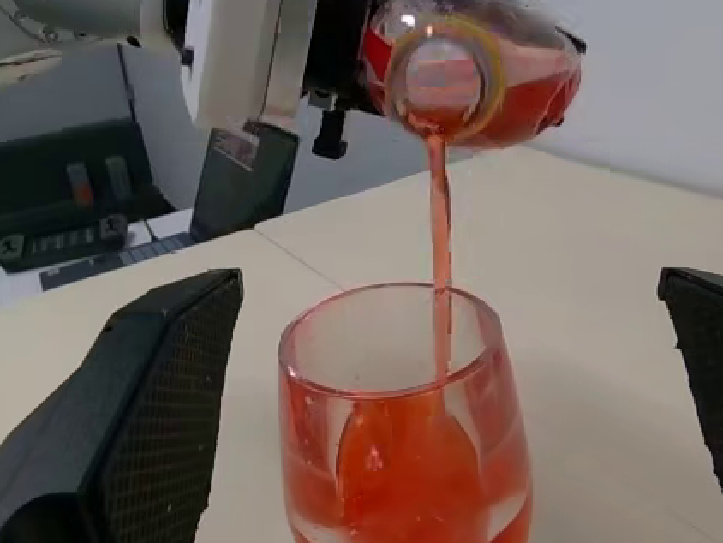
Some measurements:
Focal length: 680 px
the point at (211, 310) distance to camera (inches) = 3.5
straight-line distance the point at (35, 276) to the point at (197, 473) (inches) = 39.8
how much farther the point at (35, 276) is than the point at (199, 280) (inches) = 35.1
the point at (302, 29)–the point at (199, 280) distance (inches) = 4.4
